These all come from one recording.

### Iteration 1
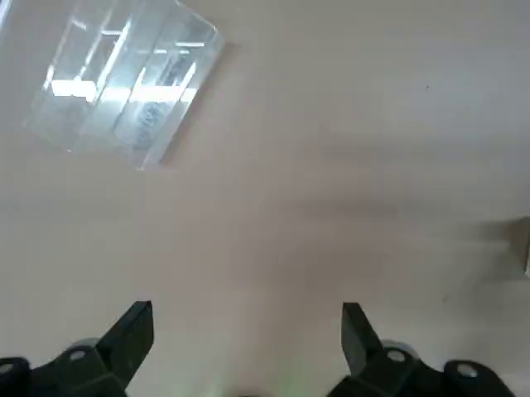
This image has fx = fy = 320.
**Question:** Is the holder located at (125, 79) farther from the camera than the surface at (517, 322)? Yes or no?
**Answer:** no

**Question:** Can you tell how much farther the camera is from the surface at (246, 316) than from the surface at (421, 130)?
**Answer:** 0.093 m

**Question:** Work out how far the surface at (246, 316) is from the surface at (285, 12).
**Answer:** 0.544 m


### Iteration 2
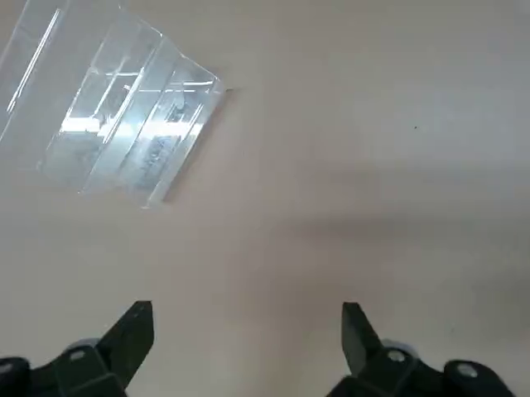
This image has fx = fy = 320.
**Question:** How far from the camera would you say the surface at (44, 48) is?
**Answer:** 0.529 m

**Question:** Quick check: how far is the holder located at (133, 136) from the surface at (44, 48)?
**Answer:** 0.201 m


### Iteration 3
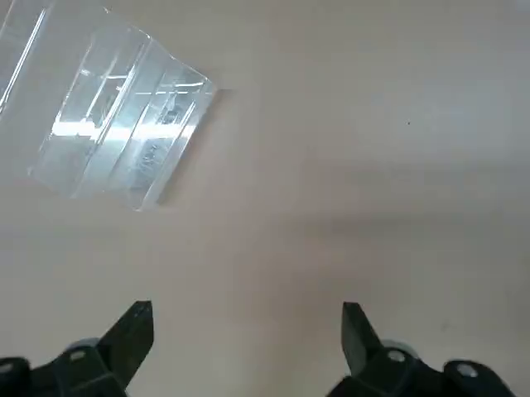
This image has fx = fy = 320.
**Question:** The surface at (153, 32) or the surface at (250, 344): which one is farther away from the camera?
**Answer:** the surface at (250, 344)

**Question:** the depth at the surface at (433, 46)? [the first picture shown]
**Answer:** 0.508 m

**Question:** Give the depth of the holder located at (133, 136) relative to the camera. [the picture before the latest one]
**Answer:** 0.552 m

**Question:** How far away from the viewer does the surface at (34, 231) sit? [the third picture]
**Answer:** 0.592 m

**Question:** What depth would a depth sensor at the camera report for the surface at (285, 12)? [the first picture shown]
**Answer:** 0.500 m

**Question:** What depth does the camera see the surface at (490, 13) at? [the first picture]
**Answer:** 0.495 m

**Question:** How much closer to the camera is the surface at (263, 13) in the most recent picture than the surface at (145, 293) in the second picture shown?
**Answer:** 0.083 m

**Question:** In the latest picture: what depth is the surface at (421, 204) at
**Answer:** 0.579 m

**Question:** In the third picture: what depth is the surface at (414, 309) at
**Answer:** 0.610 m

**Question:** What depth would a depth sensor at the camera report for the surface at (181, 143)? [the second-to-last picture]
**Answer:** 0.562 m

